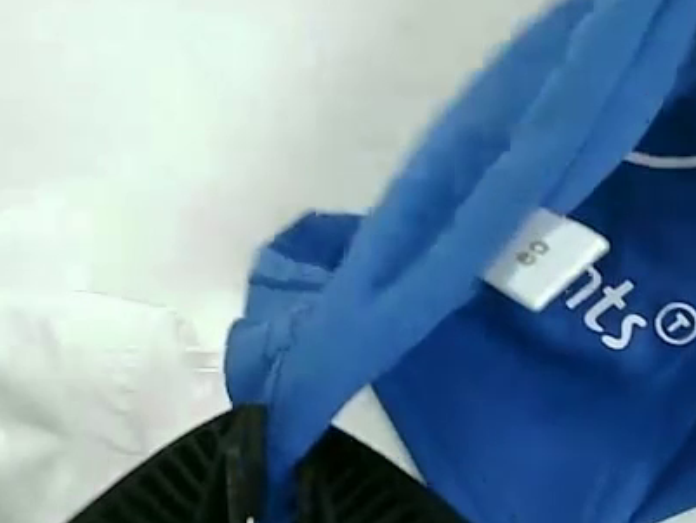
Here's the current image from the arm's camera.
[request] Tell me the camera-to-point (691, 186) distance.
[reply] roughly 24.6 centimetres
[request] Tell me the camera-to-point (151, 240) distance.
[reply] roughly 30.5 centimetres
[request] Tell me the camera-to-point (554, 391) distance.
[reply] roughly 25.5 centimetres
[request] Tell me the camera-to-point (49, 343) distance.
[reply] roughly 26.0 centimetres
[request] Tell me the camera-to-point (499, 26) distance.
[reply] roughly 26.7 centimetres
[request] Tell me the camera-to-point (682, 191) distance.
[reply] roughly 24.6 centimetres
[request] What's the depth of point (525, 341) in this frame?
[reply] roughly 25.5 centimetres
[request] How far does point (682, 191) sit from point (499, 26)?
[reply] roughly 7.9 centimetres
